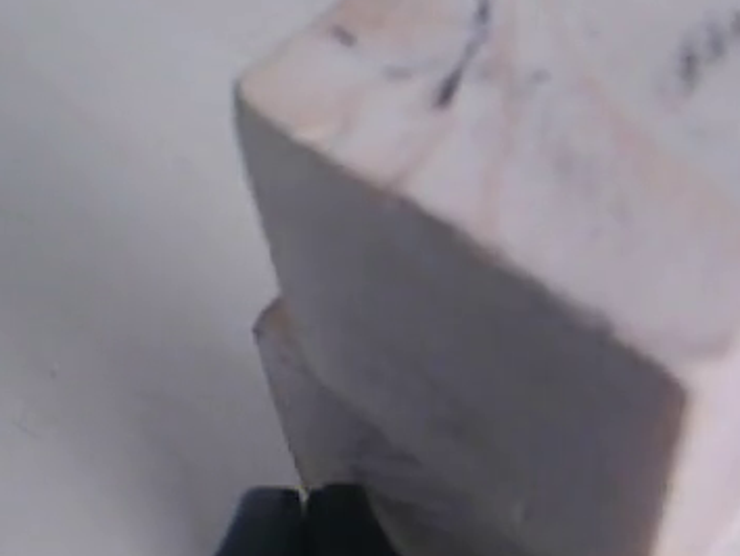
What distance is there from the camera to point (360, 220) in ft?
0.256

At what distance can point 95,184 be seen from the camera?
40.4cm

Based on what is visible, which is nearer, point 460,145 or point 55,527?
point 460,145

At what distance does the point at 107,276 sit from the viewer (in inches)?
14.69

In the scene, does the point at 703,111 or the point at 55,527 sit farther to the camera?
the point at 55,527

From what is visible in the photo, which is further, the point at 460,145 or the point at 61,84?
the point at 61,84

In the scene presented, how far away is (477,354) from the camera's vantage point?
78 millimetres

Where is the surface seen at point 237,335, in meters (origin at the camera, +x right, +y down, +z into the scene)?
(-0.046, 0.020, 0.352)

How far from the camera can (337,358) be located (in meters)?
0.101

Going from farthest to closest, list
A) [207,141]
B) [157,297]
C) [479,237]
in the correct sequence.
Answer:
[207,141] → [157,297] → [479,237]

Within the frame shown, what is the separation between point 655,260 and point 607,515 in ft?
0.078

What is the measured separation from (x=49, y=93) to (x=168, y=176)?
82 millimetres

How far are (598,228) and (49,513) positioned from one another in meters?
0.284

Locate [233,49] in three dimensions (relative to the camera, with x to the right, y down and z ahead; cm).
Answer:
(-6.0, -10.0, 44.8)

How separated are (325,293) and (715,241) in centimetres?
3.7

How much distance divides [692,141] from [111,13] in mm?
441

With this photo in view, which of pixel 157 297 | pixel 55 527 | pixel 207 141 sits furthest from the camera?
pixel 207 141

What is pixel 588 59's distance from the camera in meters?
0.077

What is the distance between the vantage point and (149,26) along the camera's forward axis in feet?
1.523

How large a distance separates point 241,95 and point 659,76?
3.1 cm

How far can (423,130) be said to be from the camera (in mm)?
75

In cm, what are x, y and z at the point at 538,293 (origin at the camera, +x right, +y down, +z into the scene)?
(1.1, 0.1, 6.7)

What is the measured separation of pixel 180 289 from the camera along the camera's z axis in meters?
0.367
